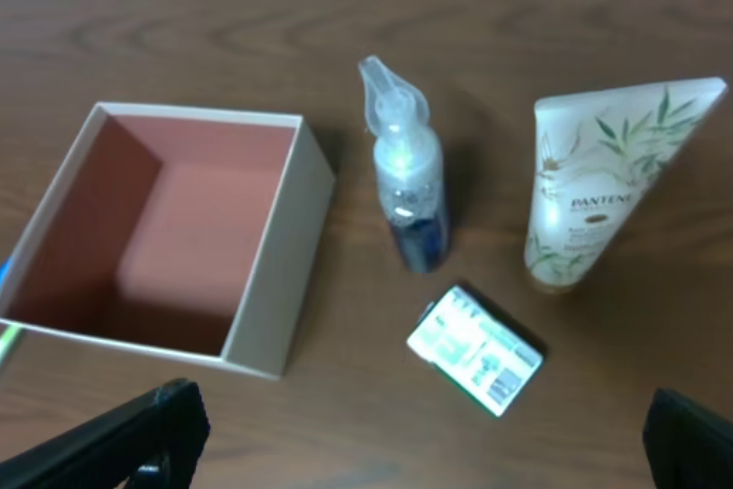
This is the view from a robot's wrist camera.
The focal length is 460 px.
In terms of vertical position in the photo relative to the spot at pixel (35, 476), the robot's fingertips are further up.
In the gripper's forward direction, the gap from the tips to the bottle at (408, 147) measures 205 mm.
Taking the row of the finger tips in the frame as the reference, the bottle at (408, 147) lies above it.
